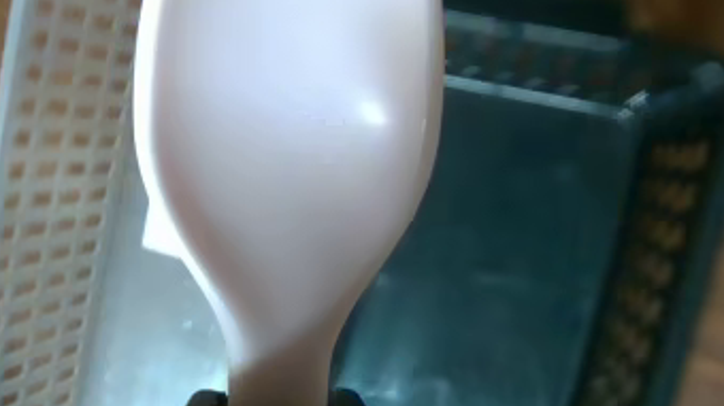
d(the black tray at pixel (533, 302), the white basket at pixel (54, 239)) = 8 inches
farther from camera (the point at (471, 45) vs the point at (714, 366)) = the point at (714, 366)
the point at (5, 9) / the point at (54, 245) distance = 6 inches
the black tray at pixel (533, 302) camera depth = 12 inches
